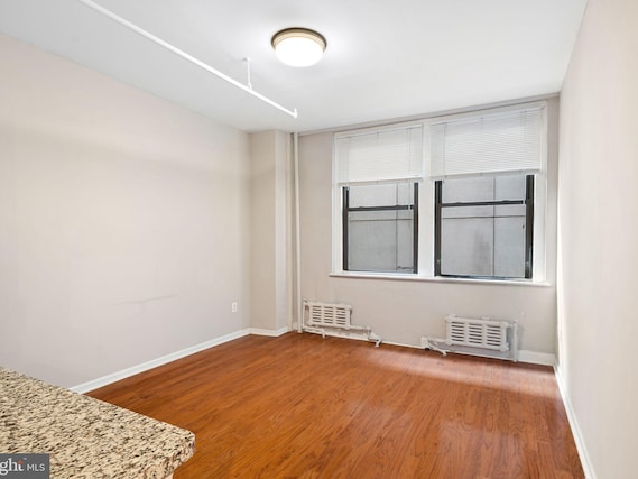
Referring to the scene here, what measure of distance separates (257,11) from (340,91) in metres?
1.41

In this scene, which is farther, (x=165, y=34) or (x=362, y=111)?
(x=362, y=111)

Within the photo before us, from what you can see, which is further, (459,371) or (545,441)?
(459,371)

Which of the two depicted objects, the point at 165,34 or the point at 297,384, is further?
the point at 297,384

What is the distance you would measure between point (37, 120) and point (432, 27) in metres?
3.15

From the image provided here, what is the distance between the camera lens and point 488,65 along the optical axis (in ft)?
10.1

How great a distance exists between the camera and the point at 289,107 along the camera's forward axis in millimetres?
4170

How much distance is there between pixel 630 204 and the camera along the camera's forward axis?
4.44ft

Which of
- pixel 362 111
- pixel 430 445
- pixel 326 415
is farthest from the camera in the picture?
pixel 362 111

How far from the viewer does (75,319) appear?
3171 mm

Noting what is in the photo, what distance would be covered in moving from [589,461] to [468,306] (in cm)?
222

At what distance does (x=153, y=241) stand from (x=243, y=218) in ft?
4.77

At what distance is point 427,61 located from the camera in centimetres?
299

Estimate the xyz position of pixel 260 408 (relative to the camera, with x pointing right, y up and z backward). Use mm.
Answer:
(-471, -1378, -2899)

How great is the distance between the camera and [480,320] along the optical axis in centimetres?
400

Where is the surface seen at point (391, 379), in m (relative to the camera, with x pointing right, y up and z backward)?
(0.72, -1.37, -3.44)

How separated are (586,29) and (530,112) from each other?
5.67 feet

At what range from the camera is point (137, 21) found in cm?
252

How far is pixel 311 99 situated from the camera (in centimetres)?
389

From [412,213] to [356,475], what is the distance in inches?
128

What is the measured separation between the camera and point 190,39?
2.73 meters

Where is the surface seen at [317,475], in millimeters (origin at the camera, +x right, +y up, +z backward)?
(-4, -1383, -2080)

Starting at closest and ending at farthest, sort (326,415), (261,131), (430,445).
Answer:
(430,445), (326,415), (261,131)
